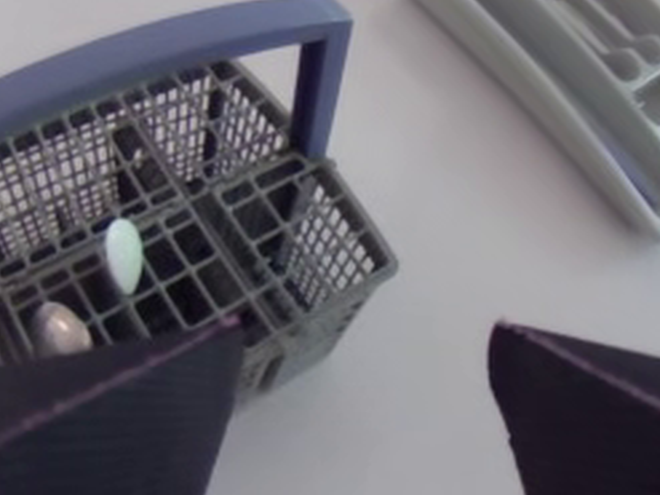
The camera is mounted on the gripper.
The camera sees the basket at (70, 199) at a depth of 25.8 cm.
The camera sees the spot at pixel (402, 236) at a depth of 41.3 cm.
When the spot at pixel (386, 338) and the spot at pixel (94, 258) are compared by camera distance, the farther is the spot at pixel (386, 338).
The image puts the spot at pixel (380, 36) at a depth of 51.0 cm.
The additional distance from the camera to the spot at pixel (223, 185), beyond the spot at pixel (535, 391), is 17.4 cm.
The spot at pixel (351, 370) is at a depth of 35.9 cm.
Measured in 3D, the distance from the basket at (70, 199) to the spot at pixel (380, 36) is 34.2 cm.
